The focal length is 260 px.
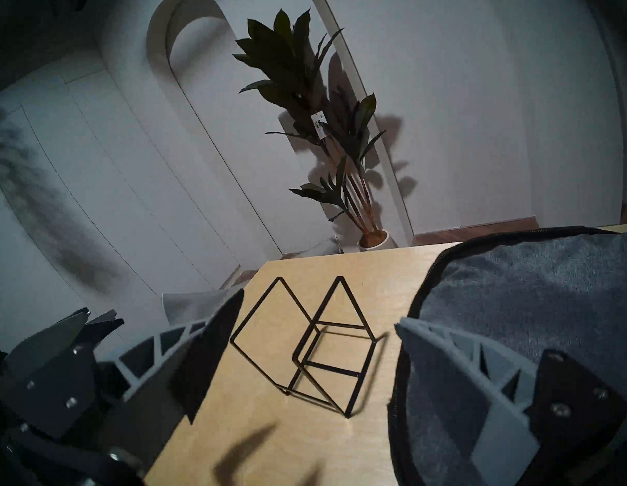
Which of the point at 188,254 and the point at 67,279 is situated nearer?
the point at 67,279

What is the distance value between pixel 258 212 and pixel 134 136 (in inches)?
47.70

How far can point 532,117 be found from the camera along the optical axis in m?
0.999

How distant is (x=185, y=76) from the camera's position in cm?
174.4

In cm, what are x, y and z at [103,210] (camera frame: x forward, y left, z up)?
(164.9, 151.8, 24.1)

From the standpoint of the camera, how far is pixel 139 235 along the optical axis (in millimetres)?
1861

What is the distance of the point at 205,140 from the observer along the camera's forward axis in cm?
197.7

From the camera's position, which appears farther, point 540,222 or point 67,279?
point 67,279

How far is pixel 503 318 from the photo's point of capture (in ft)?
0.628

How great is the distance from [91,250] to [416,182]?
2.252 metres

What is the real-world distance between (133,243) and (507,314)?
2241 mm

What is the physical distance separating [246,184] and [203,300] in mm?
1068

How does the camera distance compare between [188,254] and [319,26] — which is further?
[188,254]

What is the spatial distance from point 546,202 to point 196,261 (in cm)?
261.5

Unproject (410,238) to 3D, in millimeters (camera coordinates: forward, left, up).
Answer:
(1751, -681, 34)

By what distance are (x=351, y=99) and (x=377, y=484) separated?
1.462 meters

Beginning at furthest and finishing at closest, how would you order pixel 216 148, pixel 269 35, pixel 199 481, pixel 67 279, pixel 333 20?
pixel 216 148
pixel 67 279
pixel 333 20
pixel 269 35
pixel 199 481

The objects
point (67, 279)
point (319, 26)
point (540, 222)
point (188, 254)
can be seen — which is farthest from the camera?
point (188, 254)

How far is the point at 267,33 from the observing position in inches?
37.06

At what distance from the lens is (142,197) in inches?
75.14

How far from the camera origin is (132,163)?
1.856m

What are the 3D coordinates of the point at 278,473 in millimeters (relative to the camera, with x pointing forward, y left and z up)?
(268, 44, -283)

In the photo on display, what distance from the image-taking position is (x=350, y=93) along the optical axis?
1259 mm
